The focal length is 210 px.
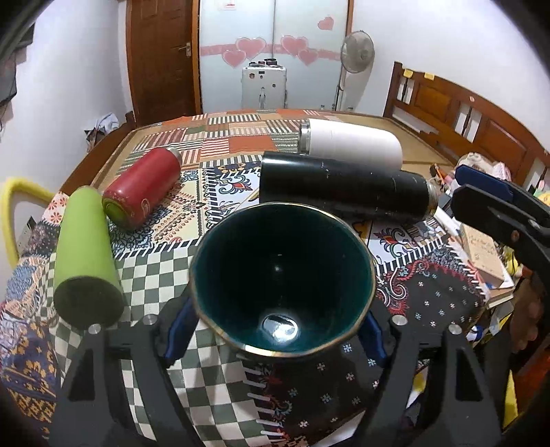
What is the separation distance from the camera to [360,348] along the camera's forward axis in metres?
0.126

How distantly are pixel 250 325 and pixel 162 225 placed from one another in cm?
16.6

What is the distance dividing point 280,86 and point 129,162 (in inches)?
52.17

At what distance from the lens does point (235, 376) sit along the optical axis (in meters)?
0.113

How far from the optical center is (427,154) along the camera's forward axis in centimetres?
96.0

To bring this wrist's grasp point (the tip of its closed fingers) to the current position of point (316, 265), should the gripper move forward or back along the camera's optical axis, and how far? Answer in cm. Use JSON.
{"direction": "back", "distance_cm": 1.9}

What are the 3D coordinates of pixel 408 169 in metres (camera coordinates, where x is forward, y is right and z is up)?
(0.769, 0.577, 0.226)

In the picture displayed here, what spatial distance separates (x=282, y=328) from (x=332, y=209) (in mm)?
131

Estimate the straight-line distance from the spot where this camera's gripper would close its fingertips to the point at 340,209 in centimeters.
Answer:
11.3

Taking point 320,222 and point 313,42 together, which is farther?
point 313,42

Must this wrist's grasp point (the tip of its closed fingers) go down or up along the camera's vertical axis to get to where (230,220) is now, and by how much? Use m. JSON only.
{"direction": "up", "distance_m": 0.035}

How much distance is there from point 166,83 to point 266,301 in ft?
9.183

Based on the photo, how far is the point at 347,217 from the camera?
0.231 metres

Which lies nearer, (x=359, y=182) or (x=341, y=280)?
(x=341, y=280)

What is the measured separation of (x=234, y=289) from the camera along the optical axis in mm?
104

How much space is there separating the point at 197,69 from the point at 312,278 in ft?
6.908

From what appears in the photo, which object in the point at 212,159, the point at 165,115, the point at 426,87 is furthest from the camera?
the point at 165,115

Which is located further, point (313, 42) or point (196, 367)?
point (313, 42)

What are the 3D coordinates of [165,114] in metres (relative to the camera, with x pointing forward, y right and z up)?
(2.170, -1.401, 1.360)

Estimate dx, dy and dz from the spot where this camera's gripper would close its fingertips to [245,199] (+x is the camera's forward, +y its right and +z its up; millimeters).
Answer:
(124, -36, 61)

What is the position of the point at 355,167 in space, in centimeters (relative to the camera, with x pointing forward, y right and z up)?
(19.7, 8.0, 5.4)

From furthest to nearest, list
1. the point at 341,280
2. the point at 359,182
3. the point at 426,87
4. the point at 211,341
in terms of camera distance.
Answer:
1. the point at 426,87
2. the point at 359,182
3. the point at 211,341
4. the point at 341,280

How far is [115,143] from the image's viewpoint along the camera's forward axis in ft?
2.637

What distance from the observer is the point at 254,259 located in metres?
0.113

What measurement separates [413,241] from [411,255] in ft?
0.082

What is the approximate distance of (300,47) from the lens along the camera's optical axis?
1.537m

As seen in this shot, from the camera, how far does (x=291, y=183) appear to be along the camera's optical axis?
7.64 inches
